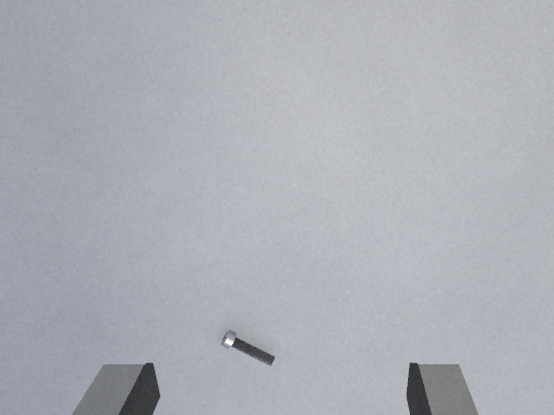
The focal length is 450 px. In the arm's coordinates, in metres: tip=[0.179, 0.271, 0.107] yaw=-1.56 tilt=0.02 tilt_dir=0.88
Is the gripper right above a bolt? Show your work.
Bolt: at (246, 348)
Going straight down, the gripper lands at: (301, 233)
Gap right in the image ≈ -0.026 m
Gap up in the image ≈ -0.055 m
Image right, in the arm's axes = (cos(yaw), sin(yaw)) = (cos(-1.56), sin(-1.56)) = (0.011, -1.000)
Image up, in the arm's axes = (-sin(yaw), cos(yaw)) = (1.000, 0.011)
Move = gap right * image right + gap up * image up = -0.026 * (0.011, -1.000) + (-0.055) * (1.000, 0.011) = (-0.055, 0.025) m
Target = tip + move = (0.179, 0.271) + (-0.055, 0.025) = (0.124, 0.296) m
Length of the move = sqrt((-0.055)^2 + 0.025^2) = 0.060 m
Lined up (within 0.02 m)? 0.060 >= 0.02, so no
